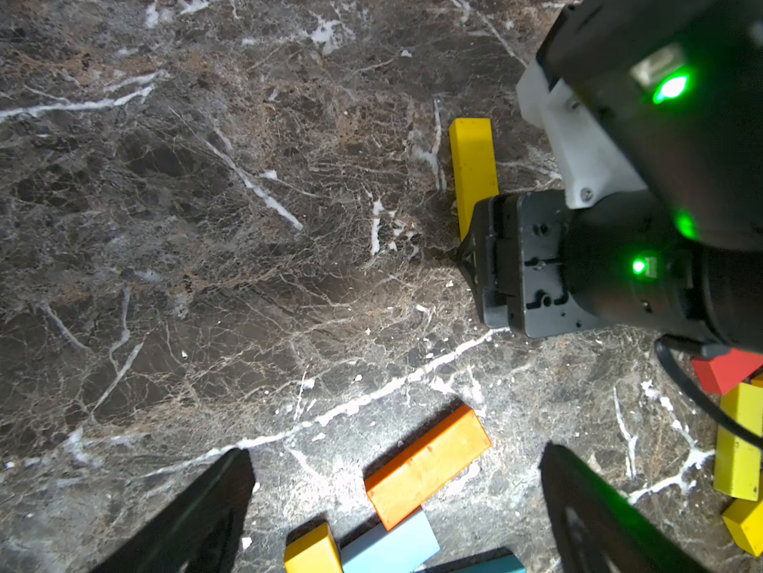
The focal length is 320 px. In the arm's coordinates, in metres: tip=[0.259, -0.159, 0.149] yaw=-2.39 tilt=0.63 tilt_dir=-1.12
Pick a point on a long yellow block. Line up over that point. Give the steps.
Long yellow block: pixel (312, 554)
Spot straight below the gripper: (351, 380)
Offset right in the image ≈ -0.024 m
Offset up in the image ≈ -0.096 m
Image right, in the arm's axes = (cos(yaw), sin(yaw)) = (cos(-2.39), sin(-2.39)) = (-0.731, -0.683)
Image up, in the arm's axes = (-sin(yaw), cos(yaw)) = (0.683, -0.731)
Move = offset right × image right + offset up × image up = -0.024 × (-0.731, -0.683) + (-0.096) × (0.683, -0.731) = (-0.048, 0.087) m
New position = tip + move = (0.259, -0.159) + (-0.048, 0.087) = (0.211, -0.072) m
Distance to move = √((-0.048)² + 0.087²) = 0.099 m
Lined up before the move (within 0.02 m)? 0.099 ≥ 0.02, so no
